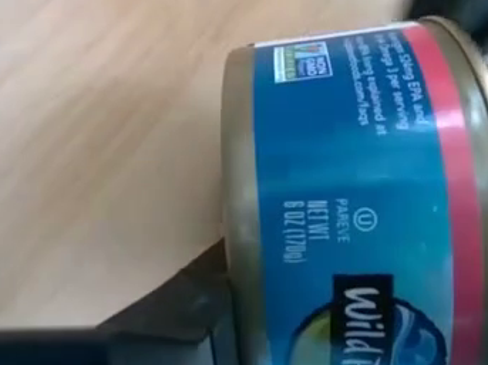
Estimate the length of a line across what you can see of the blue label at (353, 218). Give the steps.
Physical size ≈ 2.7 cm
Endpoints: (261, 220), (447, 216)
Size in the image = √((447 − 261)² + (220 − 216)²) = 186 px
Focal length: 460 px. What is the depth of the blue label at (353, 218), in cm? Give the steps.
Distance = focal length × physical size / size in the image = 460 × 2.7 / 186 = 6.7 cm
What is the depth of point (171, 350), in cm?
4.7
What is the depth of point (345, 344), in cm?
6.9
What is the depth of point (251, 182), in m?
0.069
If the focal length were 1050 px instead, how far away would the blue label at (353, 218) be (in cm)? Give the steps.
Distance = focal length × physical size / size in the image = 1050 × 2.7 / 186 = 15.2 cm
